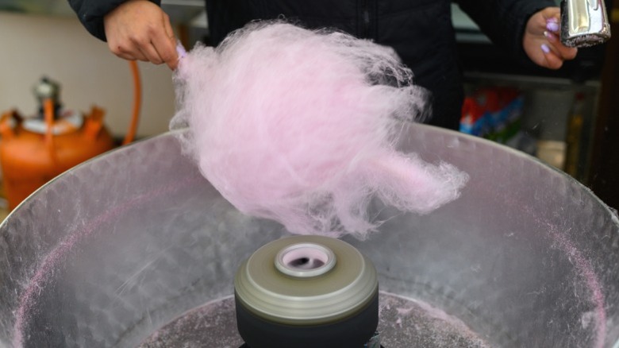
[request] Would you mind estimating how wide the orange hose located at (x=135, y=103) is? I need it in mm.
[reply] 17 millimeters
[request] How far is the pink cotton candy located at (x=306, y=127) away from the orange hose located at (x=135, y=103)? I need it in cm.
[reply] 121.6 centimeters
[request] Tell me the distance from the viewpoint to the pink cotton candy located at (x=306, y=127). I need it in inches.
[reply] 40.6 inches
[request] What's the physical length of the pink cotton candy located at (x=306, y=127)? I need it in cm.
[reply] 33.5 centimeters
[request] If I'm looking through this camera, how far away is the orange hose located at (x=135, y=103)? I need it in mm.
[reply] 2180 millimeters
